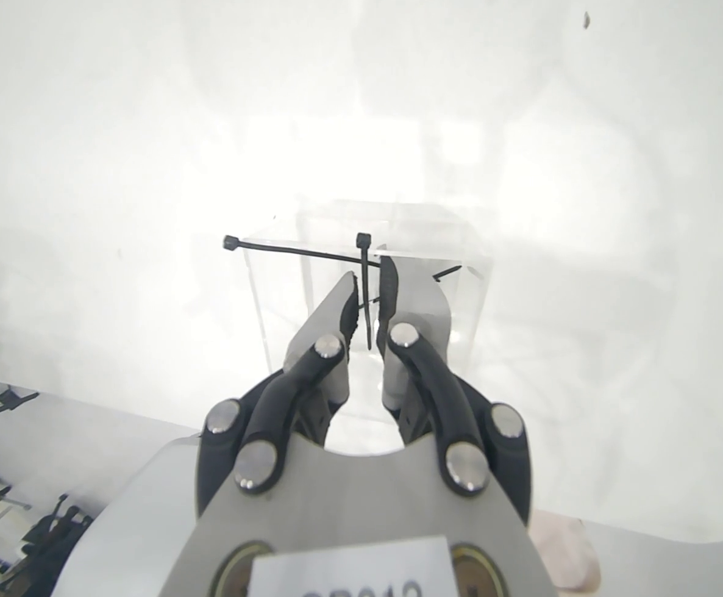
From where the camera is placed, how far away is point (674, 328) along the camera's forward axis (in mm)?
127

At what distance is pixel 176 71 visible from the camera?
118 mm

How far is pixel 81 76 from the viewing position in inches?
5.05

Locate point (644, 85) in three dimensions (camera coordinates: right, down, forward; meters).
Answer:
(0.100, -0.075, 0.086)

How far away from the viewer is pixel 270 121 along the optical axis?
120 millimetres

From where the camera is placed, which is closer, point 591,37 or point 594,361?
point 591,37

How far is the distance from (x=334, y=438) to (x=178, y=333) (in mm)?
144

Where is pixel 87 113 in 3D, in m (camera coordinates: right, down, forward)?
(-0.140, -0.096, 0.137)

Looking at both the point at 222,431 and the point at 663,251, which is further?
the point at 663,251

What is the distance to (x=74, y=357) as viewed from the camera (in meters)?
0.259

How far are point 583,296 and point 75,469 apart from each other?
3.897 m

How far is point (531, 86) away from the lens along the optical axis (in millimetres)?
93

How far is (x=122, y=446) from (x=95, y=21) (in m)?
2.926

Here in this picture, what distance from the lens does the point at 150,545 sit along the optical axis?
384 millimetres

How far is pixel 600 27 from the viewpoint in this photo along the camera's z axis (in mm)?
81

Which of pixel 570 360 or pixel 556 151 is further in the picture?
pixel 570 360

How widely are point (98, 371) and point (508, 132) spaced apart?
36.1 cm
